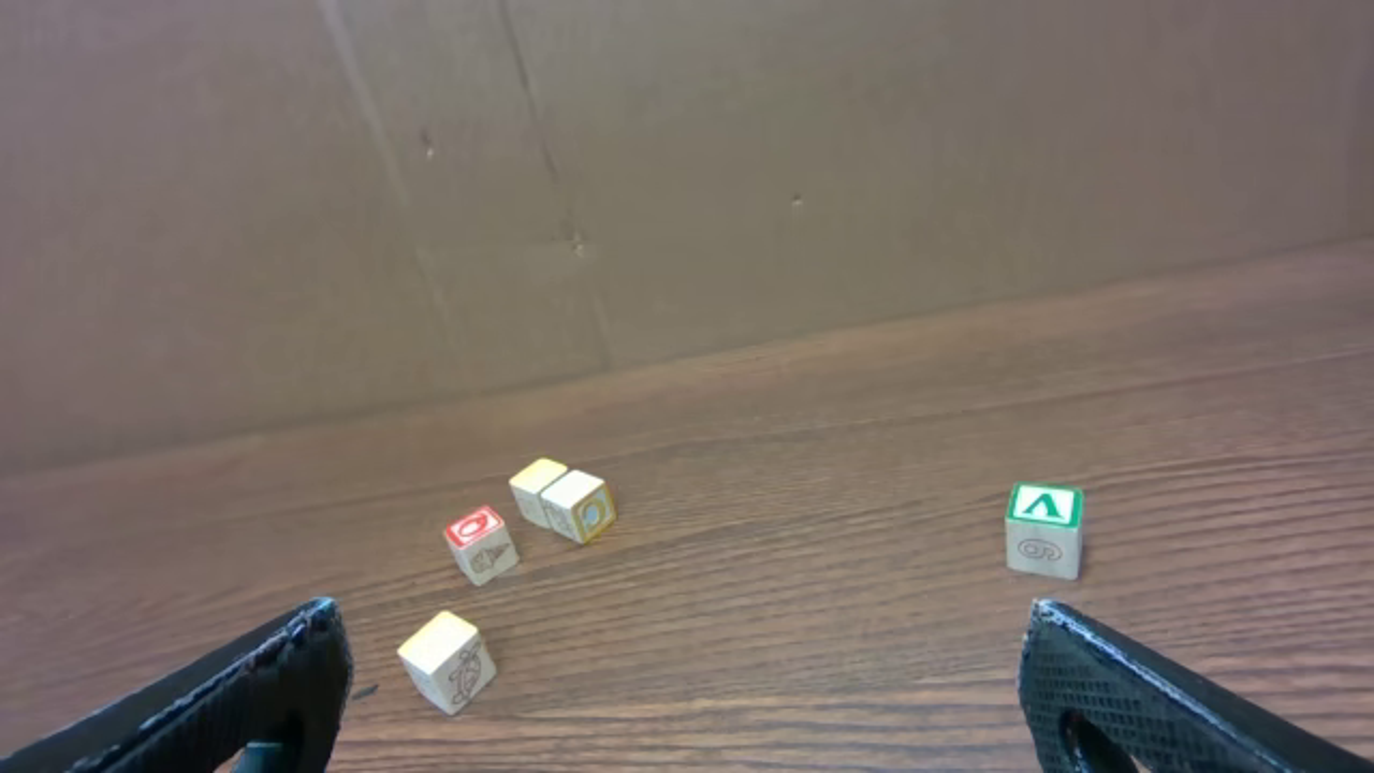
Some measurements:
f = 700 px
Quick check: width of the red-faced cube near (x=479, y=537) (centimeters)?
3.2
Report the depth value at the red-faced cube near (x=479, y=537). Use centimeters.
40.8
